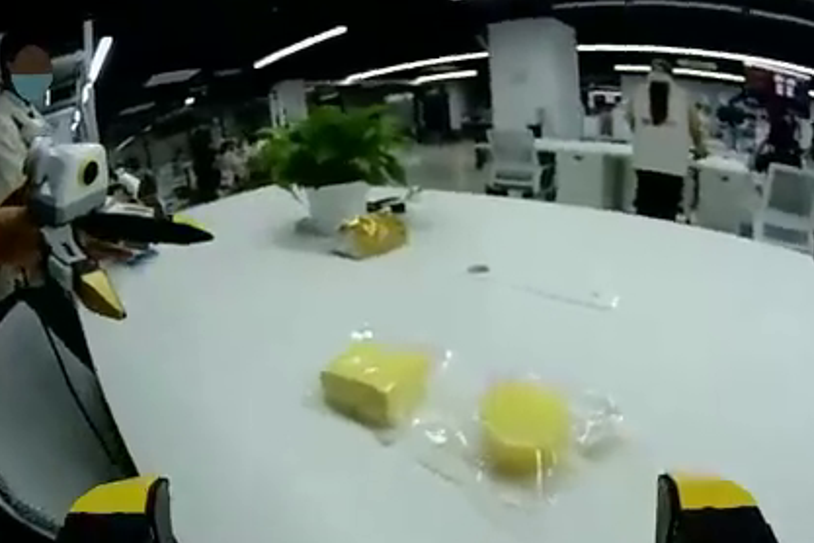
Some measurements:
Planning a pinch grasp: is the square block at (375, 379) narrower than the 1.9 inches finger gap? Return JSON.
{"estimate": false}
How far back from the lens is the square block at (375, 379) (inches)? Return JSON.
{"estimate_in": 15.0}
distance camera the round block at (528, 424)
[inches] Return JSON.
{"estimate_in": 12.1}
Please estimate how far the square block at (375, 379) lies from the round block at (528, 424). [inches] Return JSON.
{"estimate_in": 5.8}
